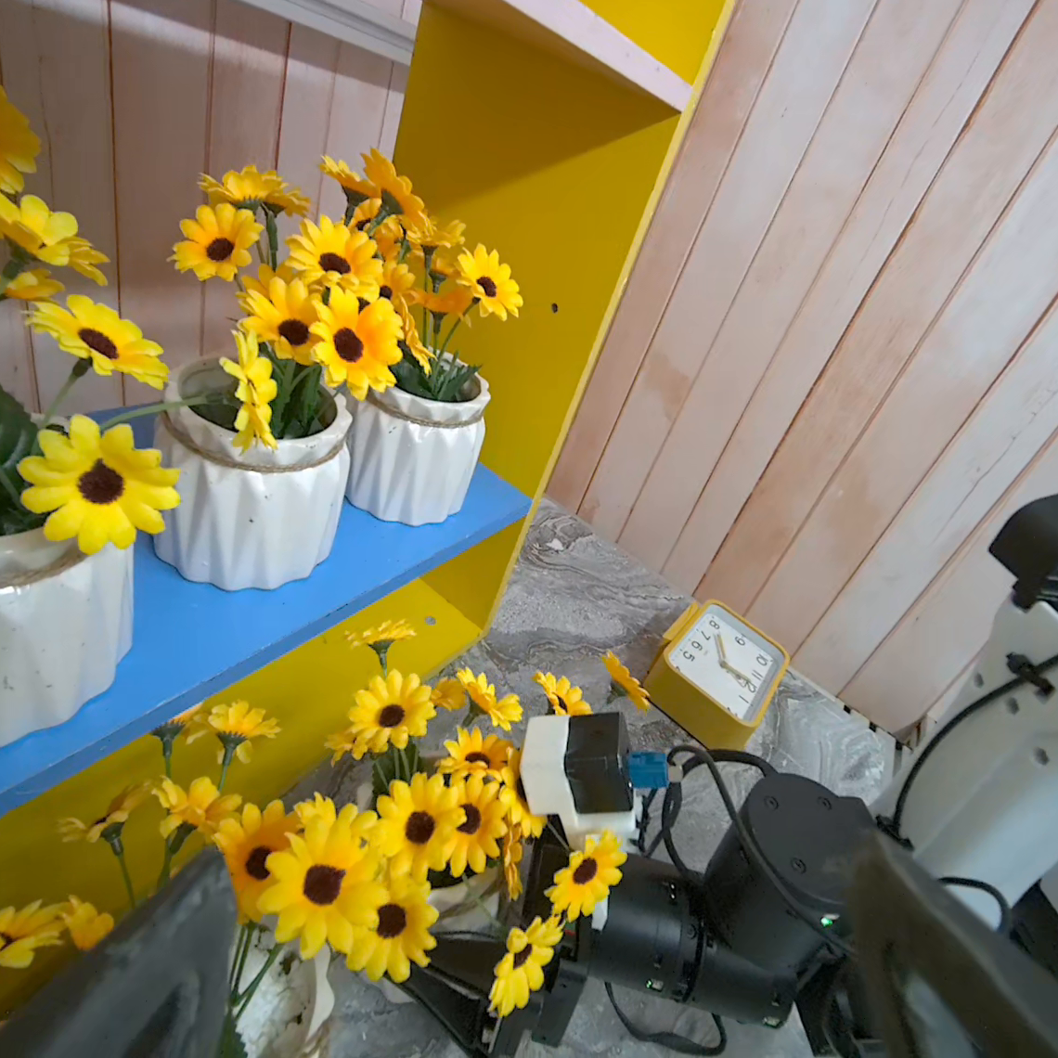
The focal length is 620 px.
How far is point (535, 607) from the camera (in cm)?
60.1
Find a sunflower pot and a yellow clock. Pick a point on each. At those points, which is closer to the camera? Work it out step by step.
Sunflower pot: at (419, 441), depth ≈ 36.0 cm
Yellow clock: at (721, 665), depth ≈ 57.8 cm
Comparison: 36.0 < 57.8
Closer: sunflower pot
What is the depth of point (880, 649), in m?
0.700
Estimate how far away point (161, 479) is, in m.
0.187
